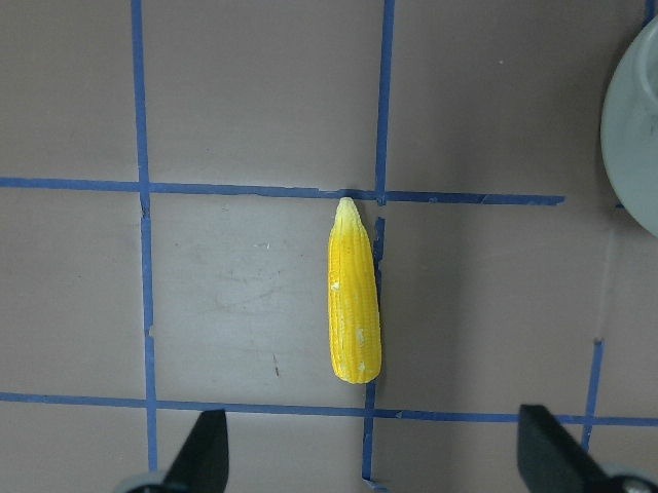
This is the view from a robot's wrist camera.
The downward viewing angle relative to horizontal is 79°.
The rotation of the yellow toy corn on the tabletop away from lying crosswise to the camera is 87°.
